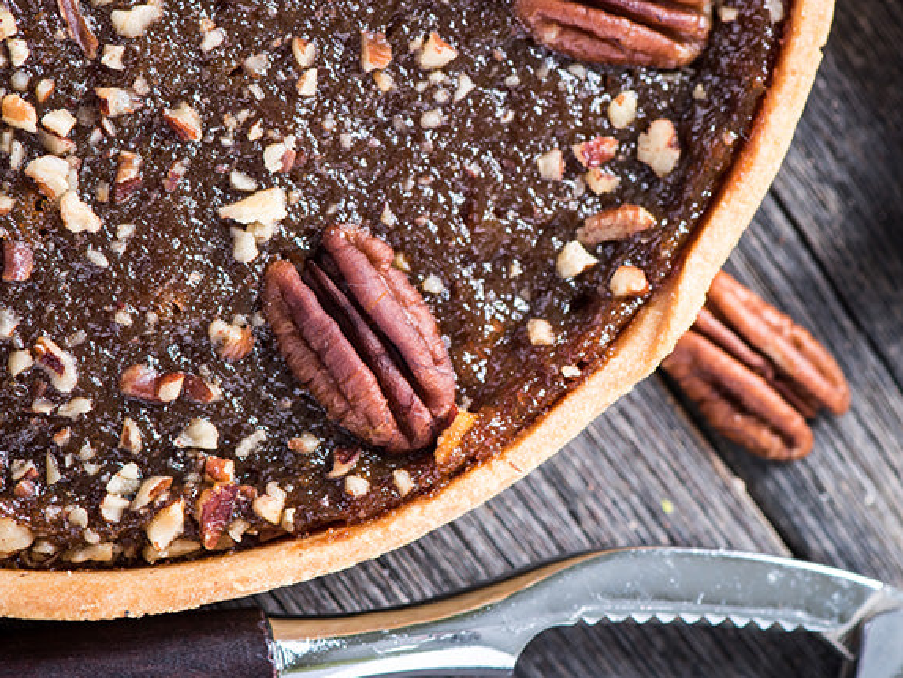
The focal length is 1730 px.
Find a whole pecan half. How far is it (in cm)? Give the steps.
Pixel: (363, 341)
Endpoints: (308, 259), (431, 442)
Span in the image = √((431 - 308)² + (442 - 259)²) = 220 px
Real span ≈ 3.1 cm
Depth = focal length · real span / span in the image = 1730 · 3.1 / 220 = 24.4 cm
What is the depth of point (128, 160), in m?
0.244
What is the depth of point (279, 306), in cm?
24.6
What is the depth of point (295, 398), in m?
0.249
